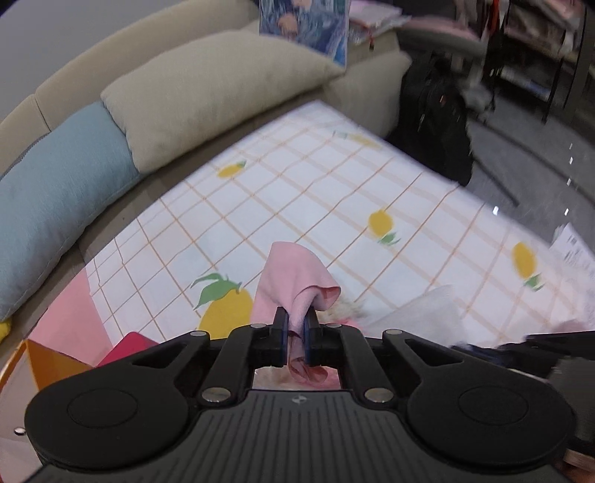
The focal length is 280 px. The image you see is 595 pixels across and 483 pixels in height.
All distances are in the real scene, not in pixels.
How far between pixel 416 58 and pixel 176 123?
735mm

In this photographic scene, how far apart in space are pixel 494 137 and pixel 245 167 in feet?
3.908

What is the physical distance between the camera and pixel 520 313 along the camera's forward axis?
0.219 m

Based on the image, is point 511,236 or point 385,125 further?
point 385,125

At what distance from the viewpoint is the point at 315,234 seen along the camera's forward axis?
314mm

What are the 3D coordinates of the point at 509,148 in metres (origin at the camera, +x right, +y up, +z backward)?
(0.950, 0.445, -0.911)

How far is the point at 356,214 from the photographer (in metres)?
0.320

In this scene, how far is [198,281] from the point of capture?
0.300m

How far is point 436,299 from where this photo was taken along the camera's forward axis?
24.9 cm

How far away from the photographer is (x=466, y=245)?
274mm

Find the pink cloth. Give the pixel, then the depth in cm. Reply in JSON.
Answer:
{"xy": [294, 282], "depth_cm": 14.5}

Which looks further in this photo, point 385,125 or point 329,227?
point 385,125

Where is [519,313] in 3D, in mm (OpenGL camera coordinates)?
(238, -70, -220)

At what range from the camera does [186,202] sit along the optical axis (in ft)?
1.224

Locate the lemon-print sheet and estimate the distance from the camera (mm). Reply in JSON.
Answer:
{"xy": [298, 178], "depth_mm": 367}

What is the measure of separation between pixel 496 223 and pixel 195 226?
390 mm

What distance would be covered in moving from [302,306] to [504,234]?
0.293m

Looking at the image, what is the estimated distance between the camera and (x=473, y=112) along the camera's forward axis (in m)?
1.029
